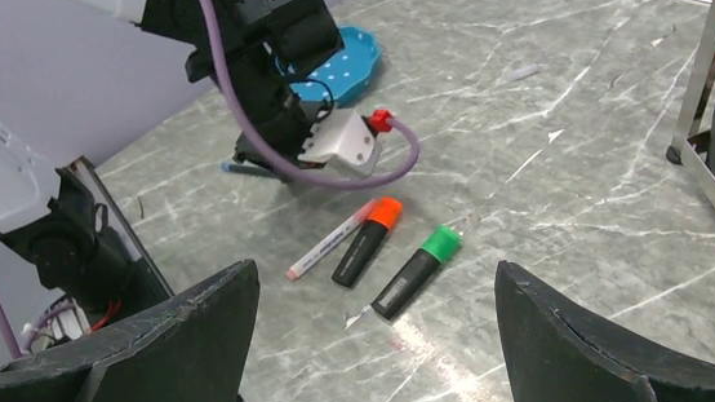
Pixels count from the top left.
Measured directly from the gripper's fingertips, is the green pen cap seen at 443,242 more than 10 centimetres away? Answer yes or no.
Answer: yes
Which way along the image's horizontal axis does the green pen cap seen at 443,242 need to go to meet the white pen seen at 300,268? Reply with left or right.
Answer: left
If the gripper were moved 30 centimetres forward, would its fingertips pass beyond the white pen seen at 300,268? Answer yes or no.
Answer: yes
